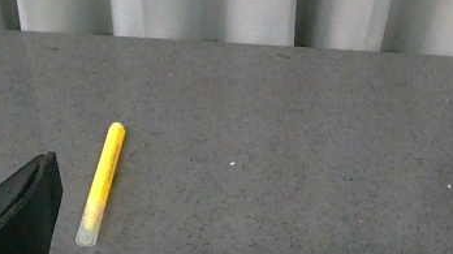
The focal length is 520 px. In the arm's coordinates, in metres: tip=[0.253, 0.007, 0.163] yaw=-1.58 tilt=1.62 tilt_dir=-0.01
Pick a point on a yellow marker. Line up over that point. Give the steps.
Yellow marker: pixel (96, 199)
Where the gripper would land: below the picture
Error right in the picture ≈ -0.099 m
Error up in the picture ≈ 0.240 m
Picture right, in the arm's axes = (cos(yaw), sin(yaw)) = (cos(-1.58), sin(-1.58)) = (-0.009, -1.000)
Picture up, in the arm's axes = (-sin(yaw), cos(yaw)) = (1.000, -0.009)
Move = error right × picture right + error up × picture up = -0.099 × (-0.009, -1.000) + 0.240 × (1.000, -0.009) = (0.241, 0.097) m
Goal = tip + move = (0.253, 0.007) + (0.241, 0.097) = (0.494, 0.104) m
Length of the move = √(0.241² + 0.097²) = 0.260 m
Lined up before moving (within 0.02 m)? 0.260 ≥ 0.02, so no
